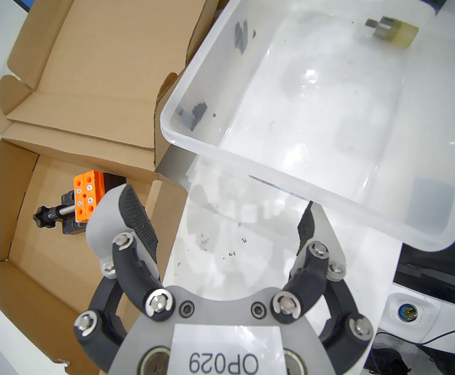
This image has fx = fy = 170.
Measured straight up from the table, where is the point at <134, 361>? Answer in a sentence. It's 15.2cm up.
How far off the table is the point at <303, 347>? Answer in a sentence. It's 13.9cm up.
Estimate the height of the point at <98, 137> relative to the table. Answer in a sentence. Its height is 6.3cm.
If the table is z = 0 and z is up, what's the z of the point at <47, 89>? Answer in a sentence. It's 4.1cm up.
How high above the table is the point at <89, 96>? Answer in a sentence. It's 4.2cm up.
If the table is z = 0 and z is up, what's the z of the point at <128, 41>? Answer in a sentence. Its height is 4.8cm.
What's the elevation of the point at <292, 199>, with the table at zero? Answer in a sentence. Its height is 0.0cm.
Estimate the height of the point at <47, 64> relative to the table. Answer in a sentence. It's 4.6cm up.
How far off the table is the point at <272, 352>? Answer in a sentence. It's 14.3cm up.
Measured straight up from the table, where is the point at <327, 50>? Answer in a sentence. It's 0.0cm up.
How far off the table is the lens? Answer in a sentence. It's 20.1cm up.
